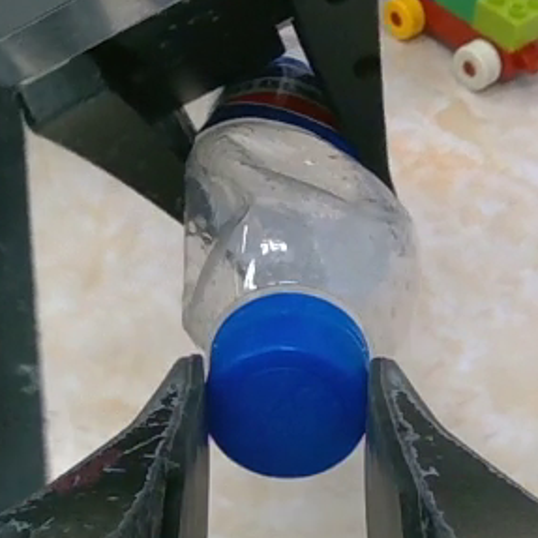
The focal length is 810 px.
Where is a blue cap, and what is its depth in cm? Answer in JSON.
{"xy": [285, 377], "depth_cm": 13.9}
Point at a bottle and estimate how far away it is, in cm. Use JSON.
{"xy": [297, 222], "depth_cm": 17.8}
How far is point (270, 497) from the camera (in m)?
0.322
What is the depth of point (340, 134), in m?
0.225
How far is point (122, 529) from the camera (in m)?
0.077
